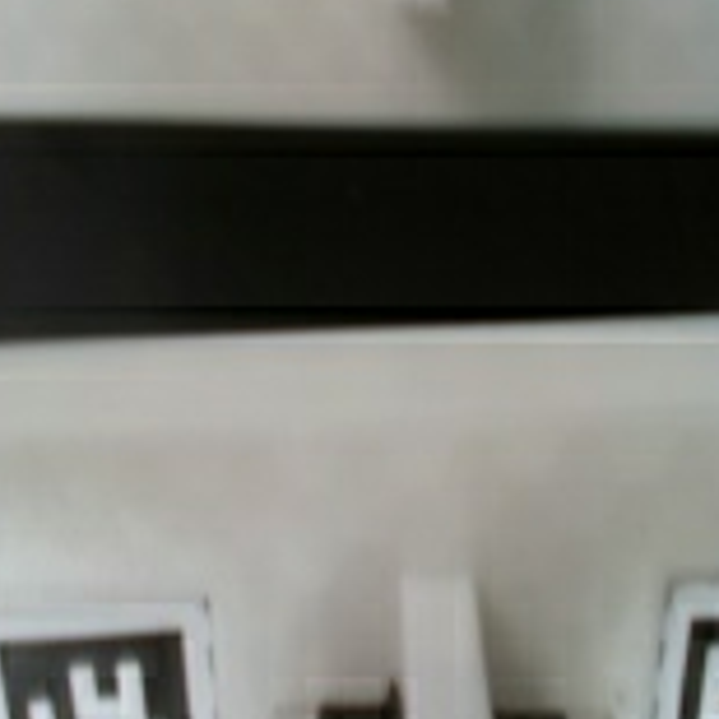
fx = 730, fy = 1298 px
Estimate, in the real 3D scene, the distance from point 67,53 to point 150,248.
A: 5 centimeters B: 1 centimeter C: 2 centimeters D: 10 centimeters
C: 2 centimeters
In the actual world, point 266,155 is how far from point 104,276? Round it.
3 centimeters
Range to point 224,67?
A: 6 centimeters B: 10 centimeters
B: 10 centimeters
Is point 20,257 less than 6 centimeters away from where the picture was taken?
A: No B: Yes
A: No
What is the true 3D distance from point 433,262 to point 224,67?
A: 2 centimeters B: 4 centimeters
B: 4 centimeters
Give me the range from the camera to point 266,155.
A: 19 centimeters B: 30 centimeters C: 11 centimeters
C: 11 centimeters
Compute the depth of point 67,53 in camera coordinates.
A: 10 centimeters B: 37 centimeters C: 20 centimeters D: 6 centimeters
A: 10 centimeters
